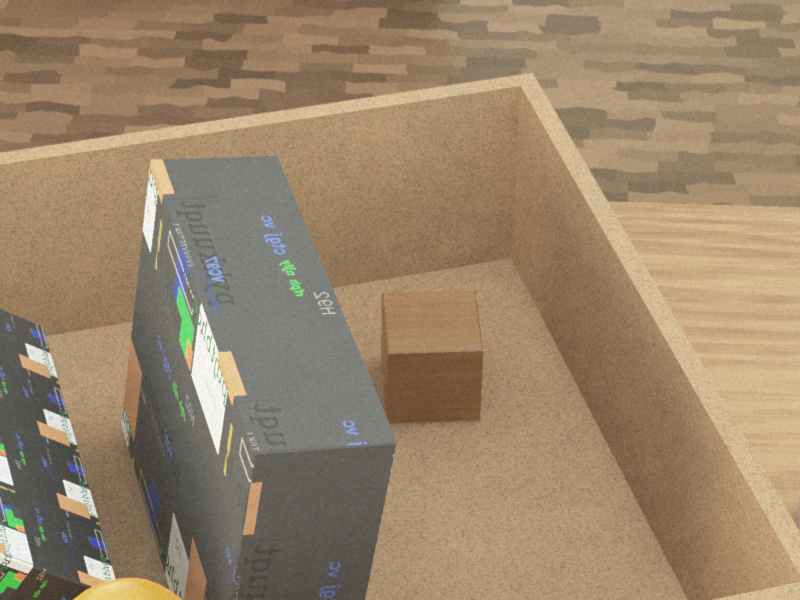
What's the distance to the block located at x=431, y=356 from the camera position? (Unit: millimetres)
1242
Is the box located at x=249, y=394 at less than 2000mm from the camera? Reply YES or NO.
YES
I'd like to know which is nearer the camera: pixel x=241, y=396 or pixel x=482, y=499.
pixel x=241, y=396
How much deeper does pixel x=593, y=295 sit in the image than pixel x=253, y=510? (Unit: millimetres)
222
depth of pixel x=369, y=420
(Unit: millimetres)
1026
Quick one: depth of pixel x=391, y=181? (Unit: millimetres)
1320
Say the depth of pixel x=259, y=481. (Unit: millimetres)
1009
